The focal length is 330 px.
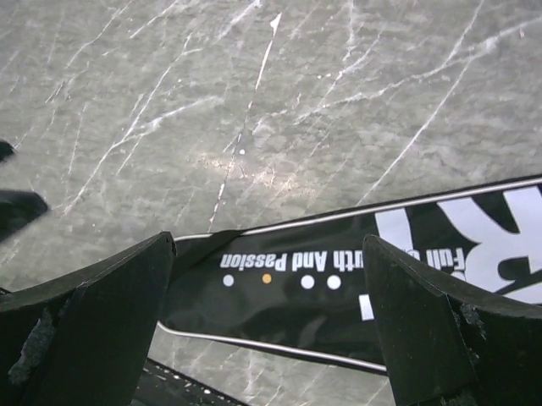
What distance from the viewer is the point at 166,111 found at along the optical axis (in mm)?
412

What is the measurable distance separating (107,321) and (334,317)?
24.3cm

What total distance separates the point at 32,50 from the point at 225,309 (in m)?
0.465

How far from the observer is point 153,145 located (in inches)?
16.09

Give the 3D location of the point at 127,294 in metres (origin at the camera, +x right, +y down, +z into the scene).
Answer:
(-0.049, 0.030, 0.107)

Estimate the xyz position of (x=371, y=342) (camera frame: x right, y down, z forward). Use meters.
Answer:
(0.085, 0.128, 0.299)

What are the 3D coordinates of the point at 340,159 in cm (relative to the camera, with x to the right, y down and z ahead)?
(6.7, -4.5, 35.7)

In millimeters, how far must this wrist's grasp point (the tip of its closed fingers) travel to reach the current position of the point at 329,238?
180

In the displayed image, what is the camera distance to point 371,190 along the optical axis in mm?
346

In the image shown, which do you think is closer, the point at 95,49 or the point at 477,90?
the point at 477,90

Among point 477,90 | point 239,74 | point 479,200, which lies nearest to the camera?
point 479,200

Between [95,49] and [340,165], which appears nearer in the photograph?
[340,165]

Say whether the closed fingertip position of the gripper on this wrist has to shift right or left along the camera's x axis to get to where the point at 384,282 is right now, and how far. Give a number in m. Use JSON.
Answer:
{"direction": "right", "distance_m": 0.044}

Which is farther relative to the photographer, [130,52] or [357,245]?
[130,52]

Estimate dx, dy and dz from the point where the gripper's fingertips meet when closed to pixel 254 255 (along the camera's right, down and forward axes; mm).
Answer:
(-18, 35, 181)

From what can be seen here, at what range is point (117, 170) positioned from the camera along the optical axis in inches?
16.34

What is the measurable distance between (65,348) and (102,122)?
1.371 ft

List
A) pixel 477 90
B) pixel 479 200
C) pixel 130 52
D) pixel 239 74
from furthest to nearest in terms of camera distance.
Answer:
1. pixel 130 52
2. pixel 239 74
3. pixel 477 90
4. pixel 479 200

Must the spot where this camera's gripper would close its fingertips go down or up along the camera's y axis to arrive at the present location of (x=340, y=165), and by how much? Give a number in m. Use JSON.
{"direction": "up", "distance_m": 0.057}

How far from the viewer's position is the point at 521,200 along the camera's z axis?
295 mm

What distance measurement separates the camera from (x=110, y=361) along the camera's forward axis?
0.318ft

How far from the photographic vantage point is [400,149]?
34.5 centimetres

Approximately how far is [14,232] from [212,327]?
0.210m

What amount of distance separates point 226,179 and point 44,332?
12.46 inches

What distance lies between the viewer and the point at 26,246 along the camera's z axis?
429mm

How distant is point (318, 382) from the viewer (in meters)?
0.331

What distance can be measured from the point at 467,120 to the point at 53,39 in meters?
0.546
